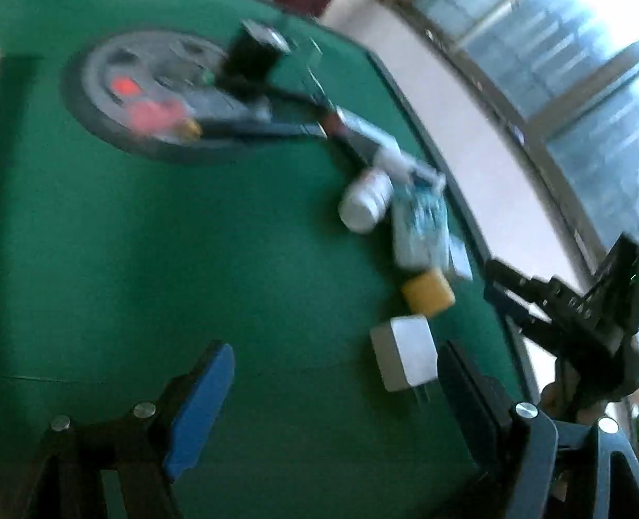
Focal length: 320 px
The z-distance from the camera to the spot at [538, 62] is 0.96 m.
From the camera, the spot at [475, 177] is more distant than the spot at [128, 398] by 0.97 m.
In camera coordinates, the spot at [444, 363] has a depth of 0.10 m.
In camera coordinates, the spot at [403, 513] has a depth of 0.17 m.
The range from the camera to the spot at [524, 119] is 0.98 m.
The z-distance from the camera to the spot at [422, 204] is 0.29 m.
